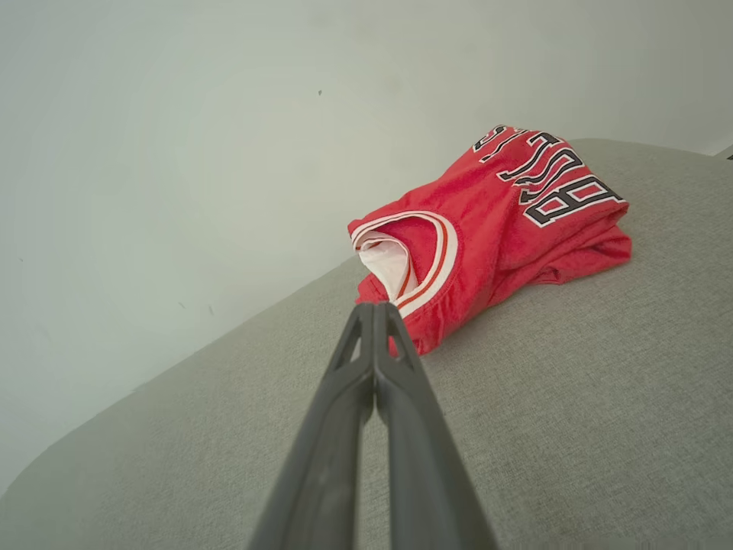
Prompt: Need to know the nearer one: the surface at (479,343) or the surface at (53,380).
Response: the surface at (479,343)

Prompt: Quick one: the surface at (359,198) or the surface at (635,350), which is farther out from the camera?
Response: the surface at (359,198)

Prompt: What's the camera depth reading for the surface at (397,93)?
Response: 572 mm

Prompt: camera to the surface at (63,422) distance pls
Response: 757 mm

